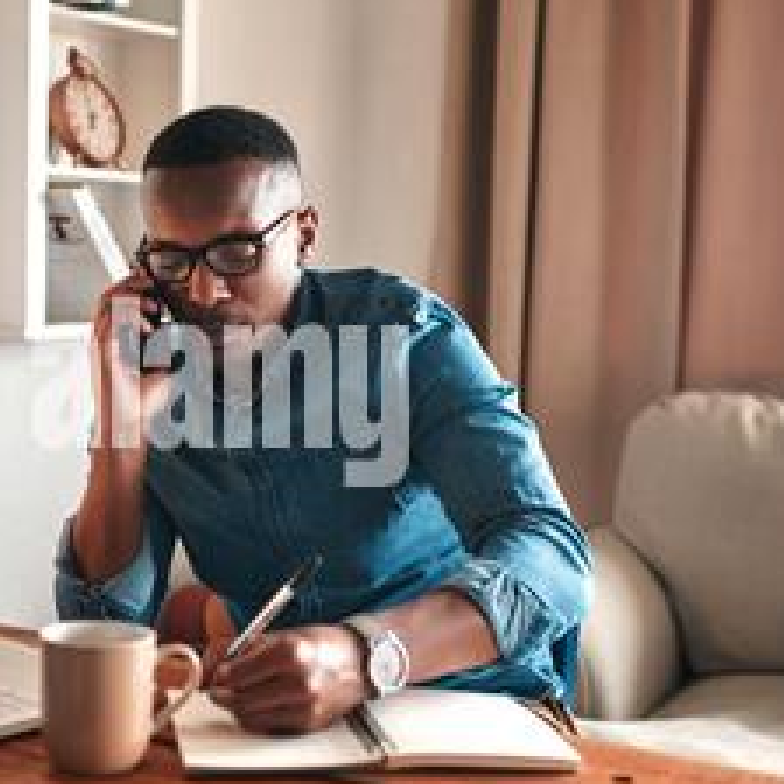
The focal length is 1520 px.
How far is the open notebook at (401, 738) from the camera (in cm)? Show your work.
Edges: (171, 733), (560, 730)
Actual size ≈ 27.5 cm
Size in the image = √((560 − 171)² + (733 − 730)²) = 389 px
Depth = focal length × actual size / size in the image = 1520 × 27.5 / 389 = 107.5 cm
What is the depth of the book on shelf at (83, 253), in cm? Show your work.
Edges: (82, 183), (81, 322)
Actual size ≈ 22.8 cm
Size in the image = √((82 − 81)² + (322 − 183)²) = 139 px
Depth = focal length × actual size / size in the image = 1520 × 22.8 / 139 = 249.3 cm
